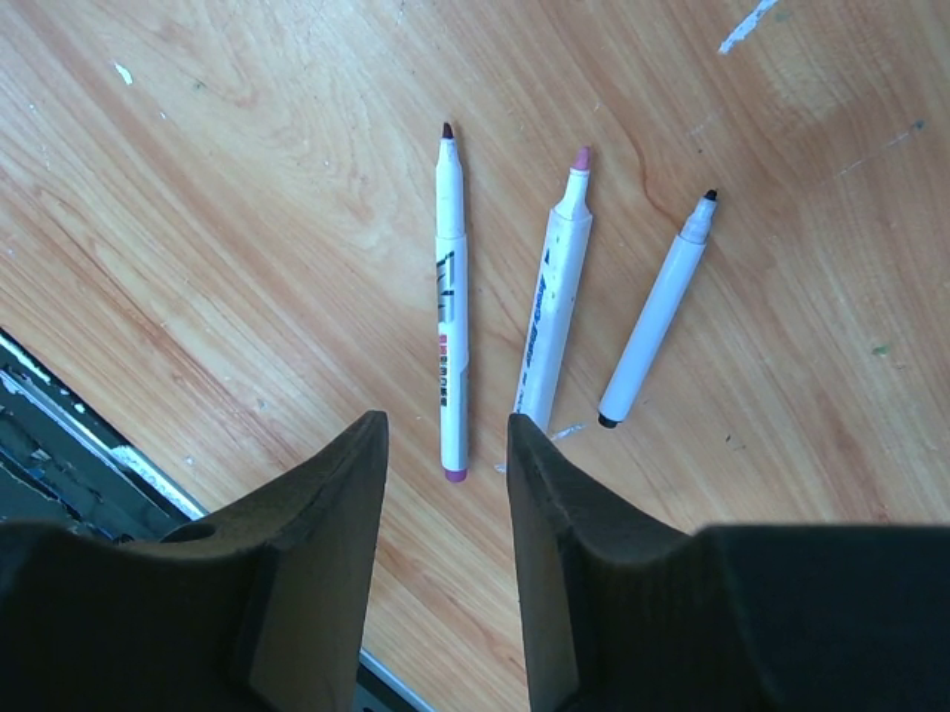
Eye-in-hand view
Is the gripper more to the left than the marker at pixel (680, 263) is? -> yes
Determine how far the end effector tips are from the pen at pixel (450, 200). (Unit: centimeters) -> 7.0 centimetres
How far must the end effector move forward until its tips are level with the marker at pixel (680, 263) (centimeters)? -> 4.8 centimetres
